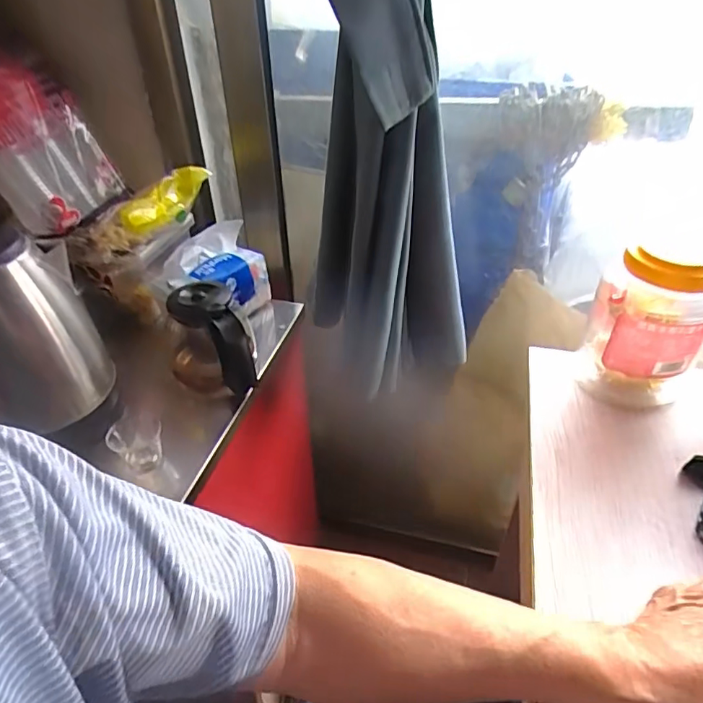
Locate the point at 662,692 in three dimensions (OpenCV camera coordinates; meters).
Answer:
(0.176, 0.193, 0.292)

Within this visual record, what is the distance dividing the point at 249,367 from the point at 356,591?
1.124 ft

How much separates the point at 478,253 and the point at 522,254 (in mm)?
204

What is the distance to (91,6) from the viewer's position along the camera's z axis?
0.743 m

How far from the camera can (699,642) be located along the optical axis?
0.310m

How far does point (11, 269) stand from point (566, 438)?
56.9cm

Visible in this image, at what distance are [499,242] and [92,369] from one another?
2.036ft

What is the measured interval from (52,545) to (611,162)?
0.962 m

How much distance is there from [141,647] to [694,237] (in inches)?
48.95

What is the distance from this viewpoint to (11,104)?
2.179ft

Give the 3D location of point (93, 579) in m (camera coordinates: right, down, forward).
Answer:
(-0.116, 0.102, 0.236)

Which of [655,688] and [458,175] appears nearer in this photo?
[655,688]

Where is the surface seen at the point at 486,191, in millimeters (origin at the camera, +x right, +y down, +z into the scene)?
(194, -230, 758)

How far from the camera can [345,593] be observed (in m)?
0.329

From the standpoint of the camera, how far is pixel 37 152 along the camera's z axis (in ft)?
2.297

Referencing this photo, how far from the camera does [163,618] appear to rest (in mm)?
261

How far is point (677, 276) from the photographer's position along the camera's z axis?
0.469 meters

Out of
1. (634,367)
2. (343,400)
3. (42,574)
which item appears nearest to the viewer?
(42,574)

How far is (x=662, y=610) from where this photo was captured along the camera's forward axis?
342 millimetres

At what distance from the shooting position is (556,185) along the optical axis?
892 millimetres

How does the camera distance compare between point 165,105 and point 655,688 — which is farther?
point 165,105

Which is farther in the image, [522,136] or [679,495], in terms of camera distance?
[522,136]

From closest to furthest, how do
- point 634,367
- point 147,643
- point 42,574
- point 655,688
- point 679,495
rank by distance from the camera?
point 42,574
point 147,643
point 655,688
point 679,495
point 634,367
